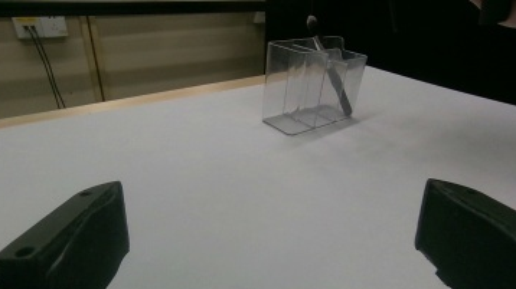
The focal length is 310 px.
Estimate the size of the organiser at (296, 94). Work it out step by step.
Real size ~ 12.1 cm
Opposite edges: (314, 38), (314, 128)
Size in the image = 128 - 38 = 90 px
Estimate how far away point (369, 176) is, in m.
0.319
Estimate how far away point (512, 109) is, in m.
0.507
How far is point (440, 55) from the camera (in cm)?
84.9
